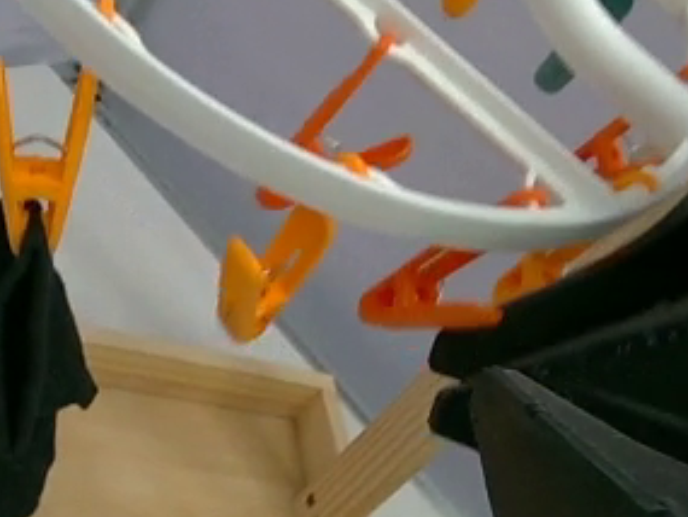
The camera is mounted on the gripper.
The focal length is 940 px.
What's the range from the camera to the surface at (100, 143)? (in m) 0.894 m.
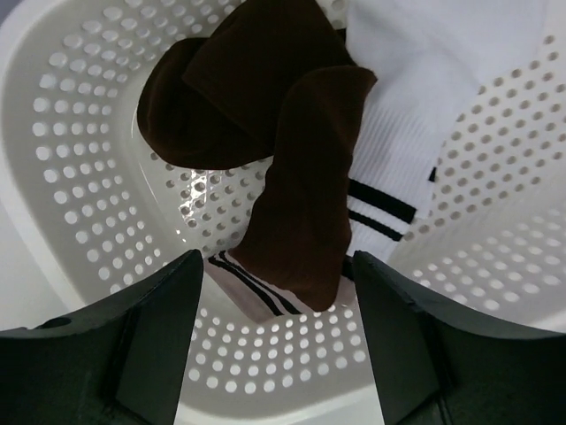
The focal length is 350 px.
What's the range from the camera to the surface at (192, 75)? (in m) 0.193 m.
